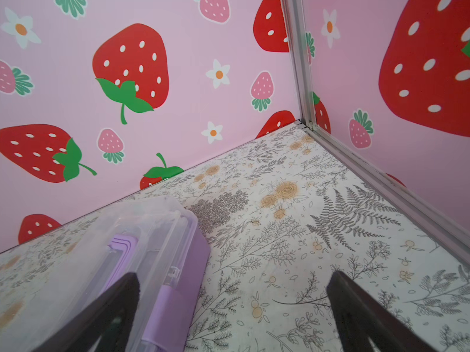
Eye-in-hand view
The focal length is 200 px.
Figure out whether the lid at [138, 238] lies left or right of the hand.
Left.
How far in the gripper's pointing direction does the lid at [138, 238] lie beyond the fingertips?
12.4 centimeters.
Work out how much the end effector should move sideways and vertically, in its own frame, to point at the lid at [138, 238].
11.7 centimeters left; 9.4 centimeters down.
